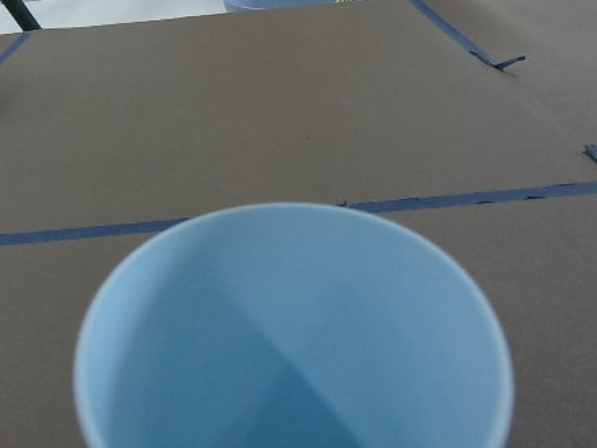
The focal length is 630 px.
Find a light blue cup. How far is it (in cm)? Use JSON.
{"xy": [270, 339], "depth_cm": 17.5}
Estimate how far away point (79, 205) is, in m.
0.33
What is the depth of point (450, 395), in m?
0.14
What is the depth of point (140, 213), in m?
0.32
